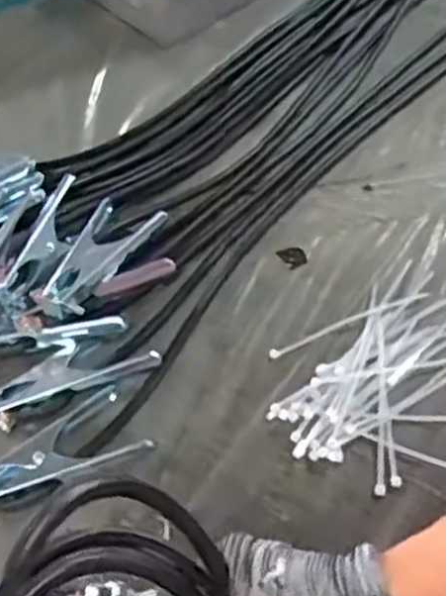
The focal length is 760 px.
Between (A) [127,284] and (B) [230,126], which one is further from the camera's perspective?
(B) [230,126]

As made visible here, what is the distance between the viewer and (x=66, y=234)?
0.664 meters

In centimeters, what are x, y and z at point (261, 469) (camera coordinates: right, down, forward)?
(2.7, 12.5, 55.0)

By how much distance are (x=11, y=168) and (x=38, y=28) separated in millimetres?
312

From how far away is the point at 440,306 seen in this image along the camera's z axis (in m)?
0.644

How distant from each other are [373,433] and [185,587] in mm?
273

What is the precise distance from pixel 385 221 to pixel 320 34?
0.926 feet

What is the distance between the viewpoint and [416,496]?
54.4 cm

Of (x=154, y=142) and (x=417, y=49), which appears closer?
(x=154, y=142)

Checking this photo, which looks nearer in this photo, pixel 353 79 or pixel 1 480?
pixel 1 480

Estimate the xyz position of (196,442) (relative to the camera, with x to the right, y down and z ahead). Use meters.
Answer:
(-0.020, 0.108, 0.563)

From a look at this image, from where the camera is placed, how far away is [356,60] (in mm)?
837

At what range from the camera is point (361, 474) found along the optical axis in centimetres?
55.3

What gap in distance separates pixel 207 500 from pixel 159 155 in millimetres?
345

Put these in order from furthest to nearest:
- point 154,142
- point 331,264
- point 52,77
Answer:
point 52,77
point 154,142
point 331,264

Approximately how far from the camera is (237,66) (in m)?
0.837

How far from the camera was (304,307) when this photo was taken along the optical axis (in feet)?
2.155

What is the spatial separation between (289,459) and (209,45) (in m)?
0.517

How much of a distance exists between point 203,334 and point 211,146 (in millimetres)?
218

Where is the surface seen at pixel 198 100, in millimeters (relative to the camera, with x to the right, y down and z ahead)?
(-27, -203, 796)

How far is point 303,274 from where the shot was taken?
67.5cm

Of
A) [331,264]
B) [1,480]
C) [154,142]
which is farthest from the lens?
[154,142]

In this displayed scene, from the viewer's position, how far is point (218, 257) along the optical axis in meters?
0.671
